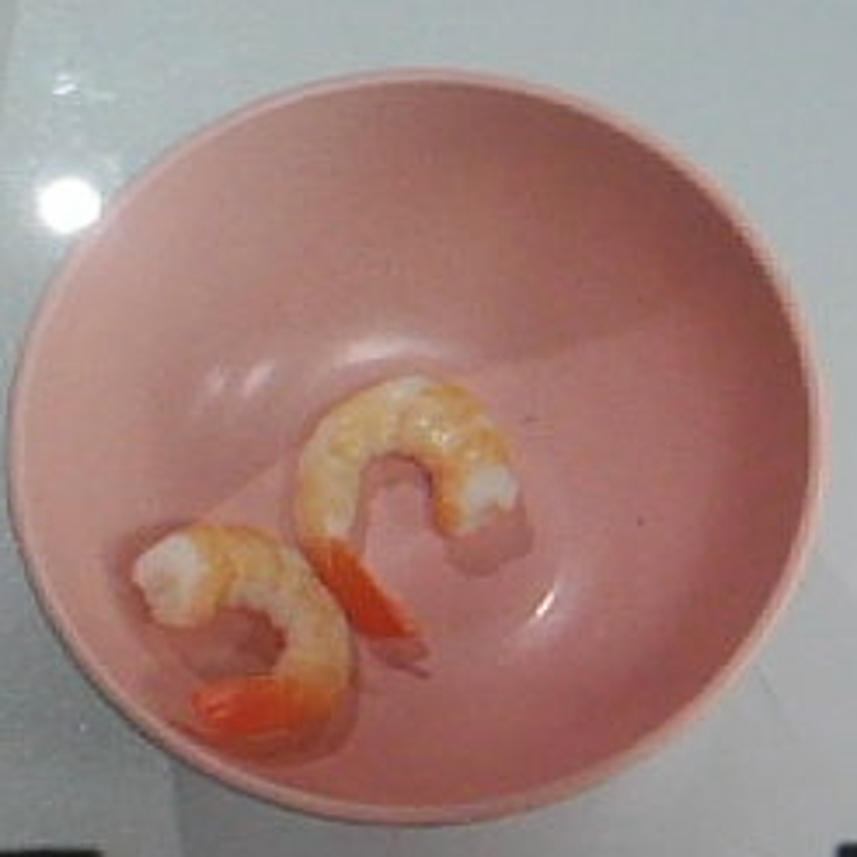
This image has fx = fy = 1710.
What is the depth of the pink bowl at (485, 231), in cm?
29.8
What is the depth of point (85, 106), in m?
0.380
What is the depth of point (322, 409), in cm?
34.1
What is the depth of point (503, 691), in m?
0.319
